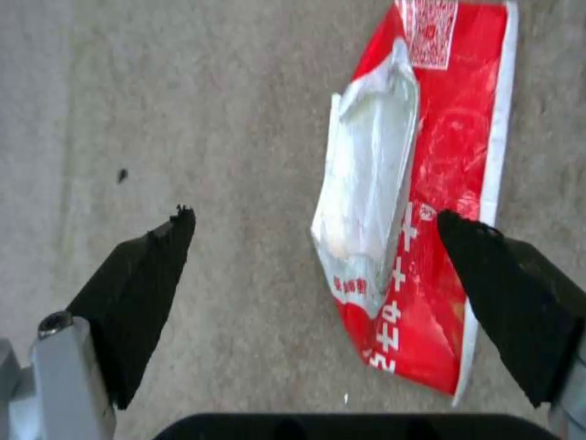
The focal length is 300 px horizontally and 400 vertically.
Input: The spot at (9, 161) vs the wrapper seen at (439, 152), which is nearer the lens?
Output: the wrapper seen at (439, 152)
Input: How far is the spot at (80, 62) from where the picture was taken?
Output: 25.9 cm
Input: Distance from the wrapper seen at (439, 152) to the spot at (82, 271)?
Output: 30.3 cm
